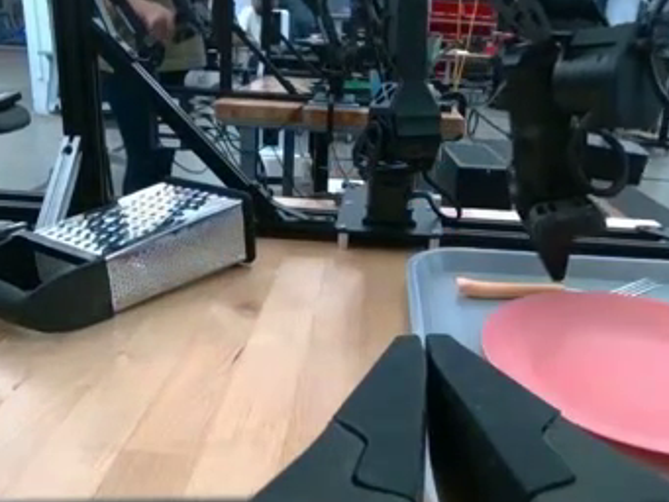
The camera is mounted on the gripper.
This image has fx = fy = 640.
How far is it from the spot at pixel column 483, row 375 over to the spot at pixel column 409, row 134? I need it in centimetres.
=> about 65.1 cm
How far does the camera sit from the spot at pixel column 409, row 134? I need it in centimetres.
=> about 71.8 cm
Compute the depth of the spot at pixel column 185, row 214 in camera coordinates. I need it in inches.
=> about 25.2 in
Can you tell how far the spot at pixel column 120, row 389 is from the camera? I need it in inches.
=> about 17.8 in
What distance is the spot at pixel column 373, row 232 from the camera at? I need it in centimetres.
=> about 76.7 cm
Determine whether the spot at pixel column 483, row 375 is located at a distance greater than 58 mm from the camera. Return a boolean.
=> true
